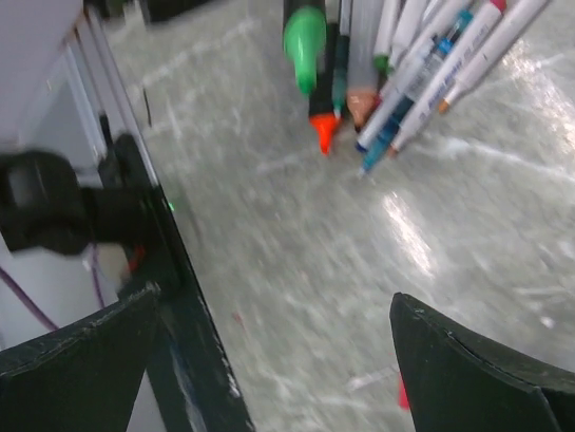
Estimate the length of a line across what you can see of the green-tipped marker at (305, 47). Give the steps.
Actual size ≈ 1.5 cm
Edge pixels: (284, 47), (323, 47)
Size in pixels = 323 - 284 = 39 px
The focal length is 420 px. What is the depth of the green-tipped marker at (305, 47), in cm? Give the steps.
Distance = focal length × actual size / size in pixels = 420 × 1.5 / 39 = 16.2 cm
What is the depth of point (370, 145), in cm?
29.8
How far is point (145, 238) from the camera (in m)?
0.447
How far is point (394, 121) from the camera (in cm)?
28.6
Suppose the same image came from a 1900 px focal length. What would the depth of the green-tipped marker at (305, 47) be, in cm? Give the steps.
Distance = focal length × actual size / size in pixels = 1900 × 1.5 / 39 = 73.1 cm
